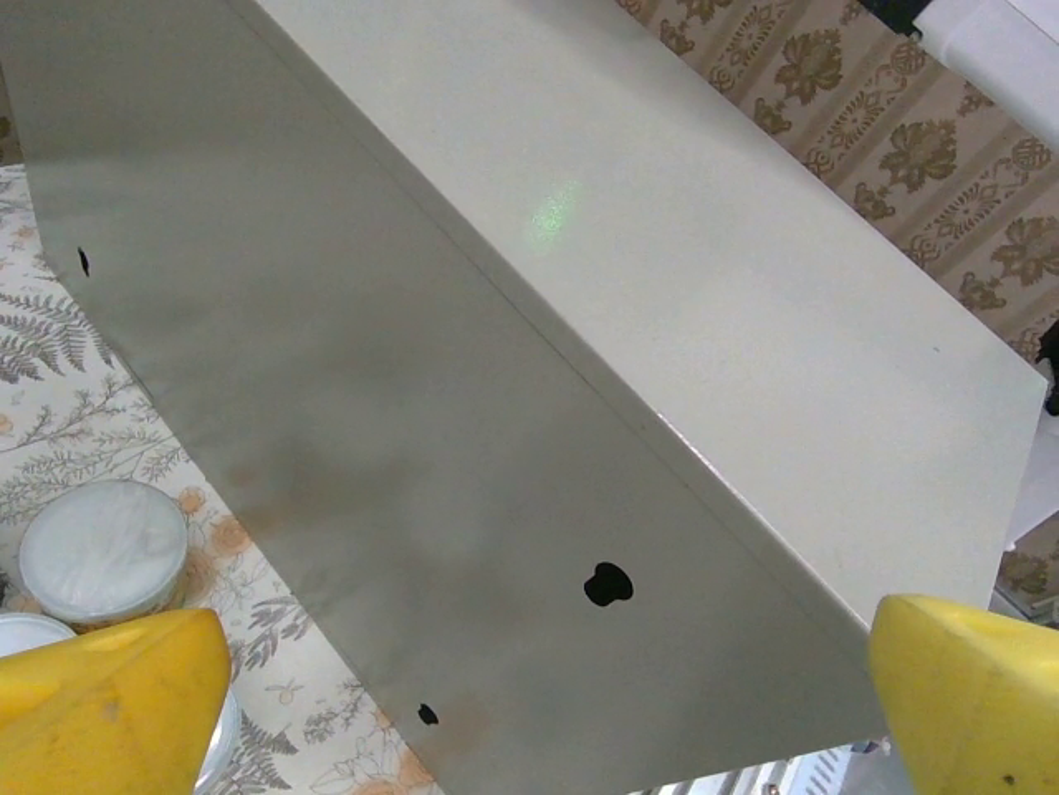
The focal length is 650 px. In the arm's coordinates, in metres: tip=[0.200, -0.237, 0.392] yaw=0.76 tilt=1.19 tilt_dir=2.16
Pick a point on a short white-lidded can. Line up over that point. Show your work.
Short white-lidded can: pixel (105, 550)
Going straight down, the gripper lands at: (484, 688)
Offset right in the picture ≈ -0.128 m
Offset up in the picture ≈ 0.122 m
Picture right, in the arm's axes = (cos(yaw), sin(yaw)) = (cos(0.76), sin(0.76)) = (0.725, 0.689)
Picture up, in the arm's axes = (-sin(yaw), cos(yaw)) = (-0.689, 0.725)
Move = offset right × picture right + offset up × picture up = -0.128 × (0.725, 0.689) + 0.122 × (-0.689, 0.725) = (-0.177, 0.000) m
Goal = tip + move = (0.200, -0.237) + (-0.177, 0.000) = (0.023, -0.237) m
Length of the move = √((-0.177)² + 0.000²) = 0.177 m
Lined up before the move (within 0.02 m)? 0.177 ≥ 0.02, so no
